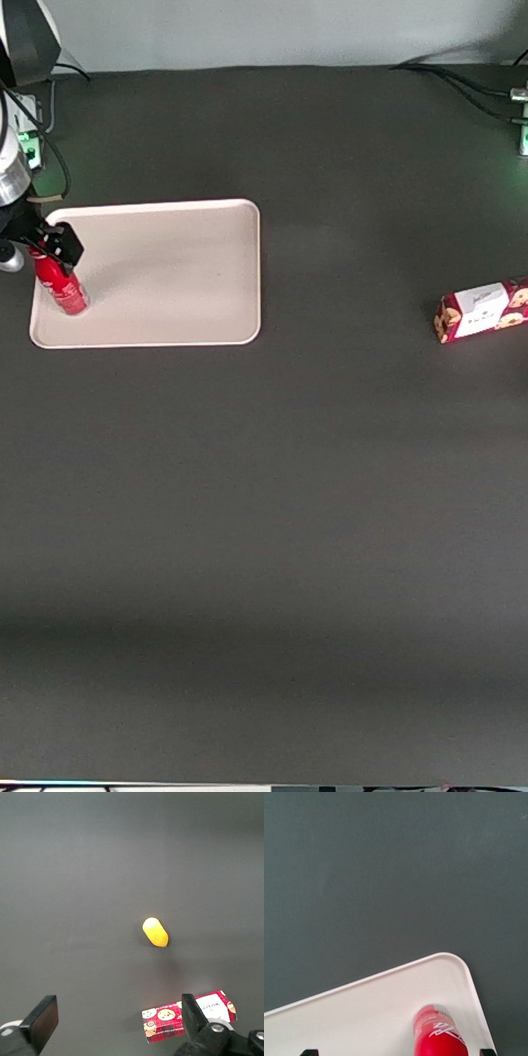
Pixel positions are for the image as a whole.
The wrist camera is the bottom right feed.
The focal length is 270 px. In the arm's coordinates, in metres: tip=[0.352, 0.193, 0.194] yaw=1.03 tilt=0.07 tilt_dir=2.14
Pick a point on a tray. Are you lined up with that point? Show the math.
Tray: at (339, 1031)
Spot straight below the gripper: (402, 991)
Gap right in the picture: about -0.085 m
Gap up in the picture: about -0.053 m
Picture right, in the arm's axes = (cos(yaw), sin(yaw)) = (cos(1.03), sin(1.03)) = (0.515, 0.857)
Picture up, in the arm's axes = (-sin(yaw), cos(yaw)) = (-0.857, 0.515)
Move = gap right * picture right + gap up * picture up = -0.085 * (0.515, 0.857) + (-0.053) * (-0.857, 0.515) = (0.002, -0.100) m
Goal = tip + move = (0.352, 0.193) + (0.002, -0.100) = (0.354, 0.093) m
Distance to move = sqrt(0.002^2 + (-0.100)^2) = 0.100 m
Lined up (within 0.02 m)? 0.100 >= 0.02, so no
